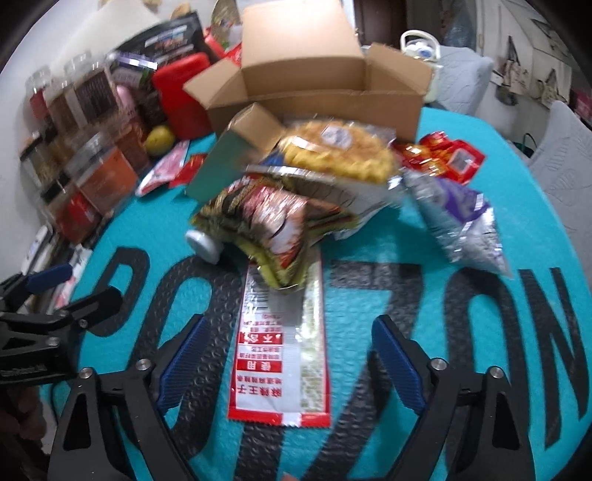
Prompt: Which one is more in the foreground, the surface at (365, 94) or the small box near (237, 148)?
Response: the small box near (237, 148)

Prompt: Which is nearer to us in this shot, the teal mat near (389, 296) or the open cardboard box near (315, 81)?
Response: the teal mat

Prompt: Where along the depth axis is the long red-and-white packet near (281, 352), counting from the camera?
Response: 12.6 centimeters

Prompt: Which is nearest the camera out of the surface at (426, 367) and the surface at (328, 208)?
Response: the surface at (426, 367)

